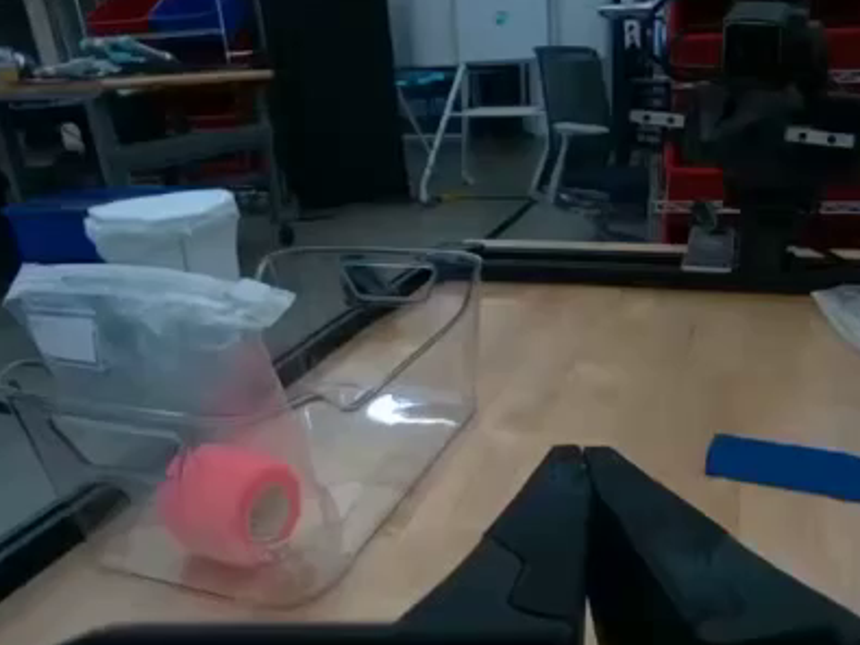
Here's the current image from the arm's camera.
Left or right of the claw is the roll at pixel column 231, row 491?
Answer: left
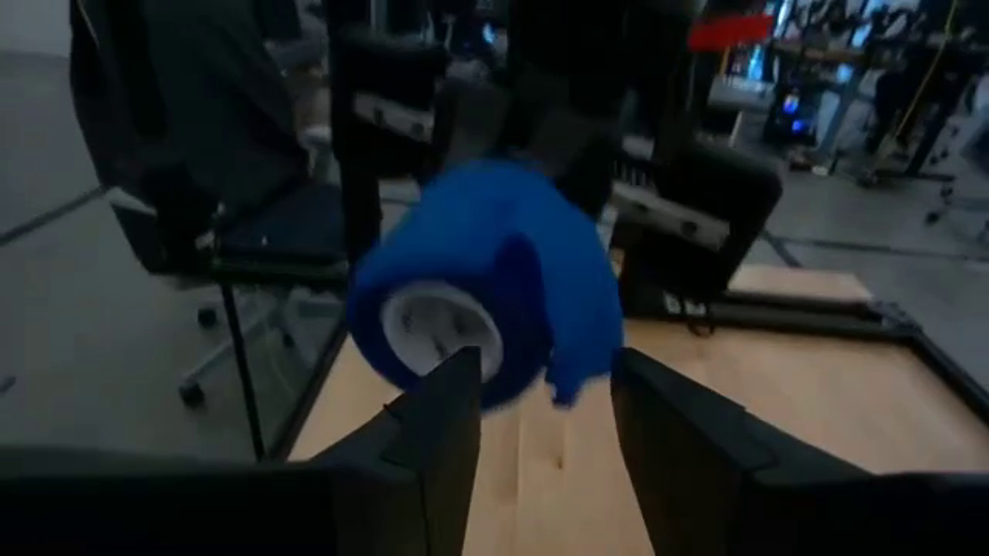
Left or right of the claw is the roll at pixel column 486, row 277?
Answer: left
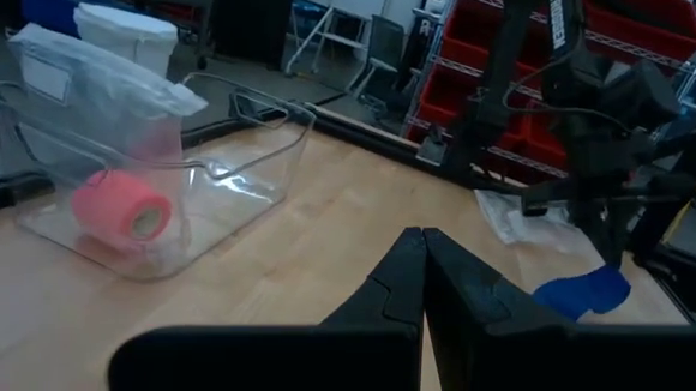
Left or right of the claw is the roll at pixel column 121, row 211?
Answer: left
